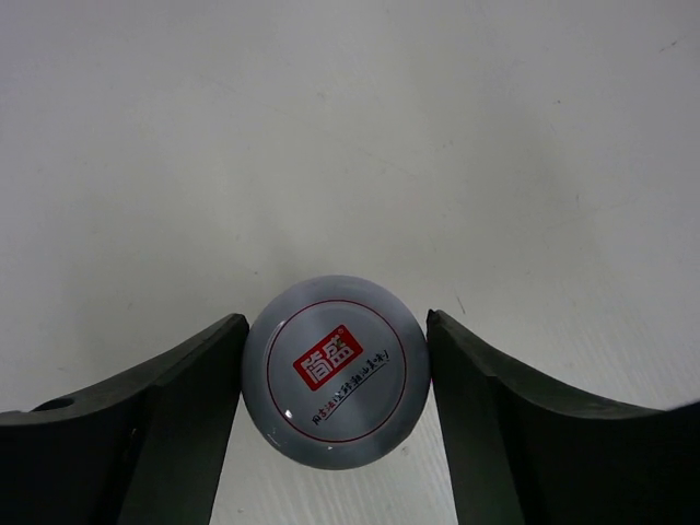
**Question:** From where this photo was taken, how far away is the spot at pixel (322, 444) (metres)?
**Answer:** approximately 0.132 metres

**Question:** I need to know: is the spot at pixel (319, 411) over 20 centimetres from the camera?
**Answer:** no

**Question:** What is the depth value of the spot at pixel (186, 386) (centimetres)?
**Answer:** approximately 9.5 centimetres

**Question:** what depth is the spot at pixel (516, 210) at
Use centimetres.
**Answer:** approximately 25.3 centimetres

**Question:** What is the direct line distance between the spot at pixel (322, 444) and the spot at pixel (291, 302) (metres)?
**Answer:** approximately 0.045 metres

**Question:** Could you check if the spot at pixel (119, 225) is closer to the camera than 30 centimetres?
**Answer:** yes

